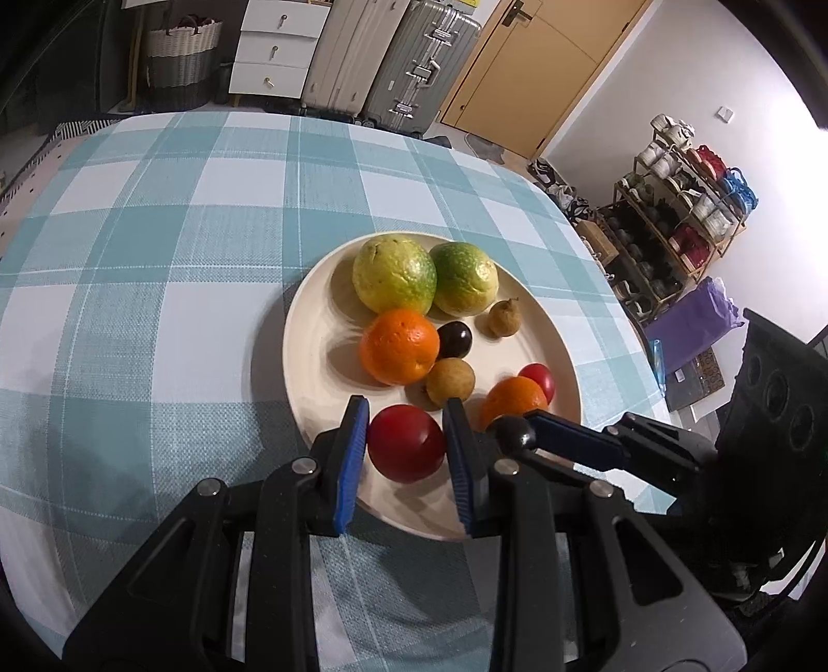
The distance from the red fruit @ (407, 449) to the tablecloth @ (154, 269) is 17 centimetres.
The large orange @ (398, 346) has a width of 4 centimetres.
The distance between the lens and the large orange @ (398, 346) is 14 centimetres.
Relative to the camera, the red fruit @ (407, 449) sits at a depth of 10 centimetres.
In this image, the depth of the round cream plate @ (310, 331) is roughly 16 centimetres.
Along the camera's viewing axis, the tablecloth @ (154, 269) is 15 centimetres out.
